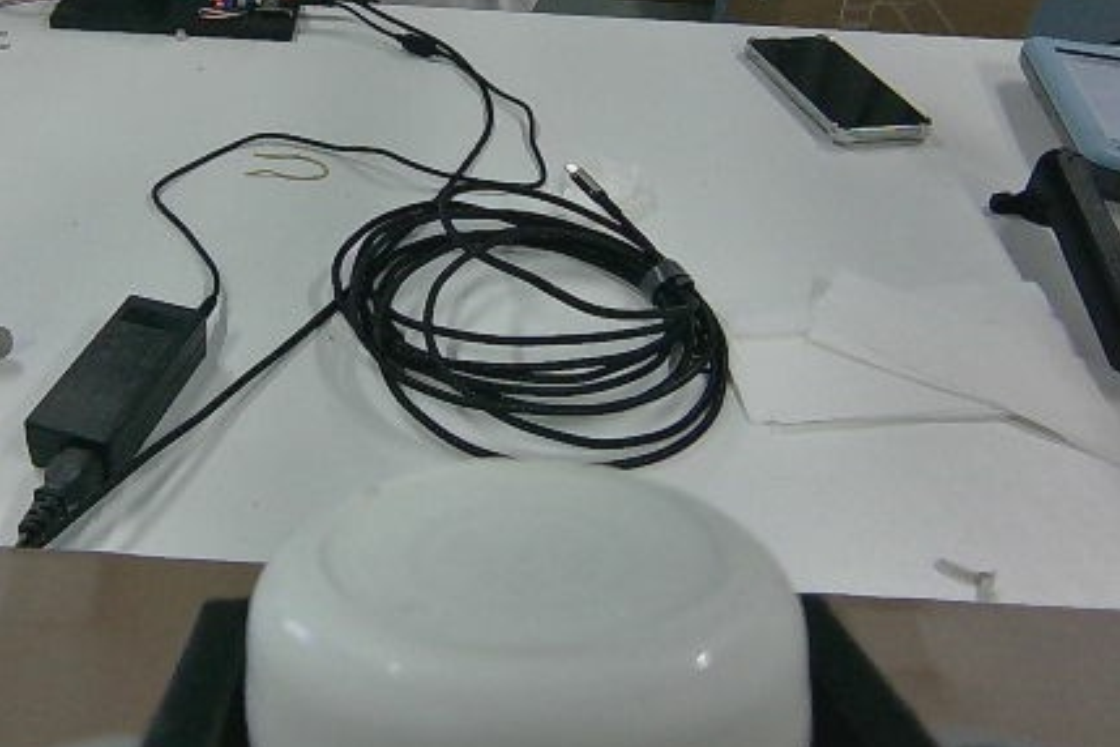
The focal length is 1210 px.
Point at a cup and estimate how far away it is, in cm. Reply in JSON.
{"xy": [505, 651], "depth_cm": 10.8}
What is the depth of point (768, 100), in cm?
93.2
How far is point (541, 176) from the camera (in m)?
0.825
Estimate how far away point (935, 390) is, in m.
0.655
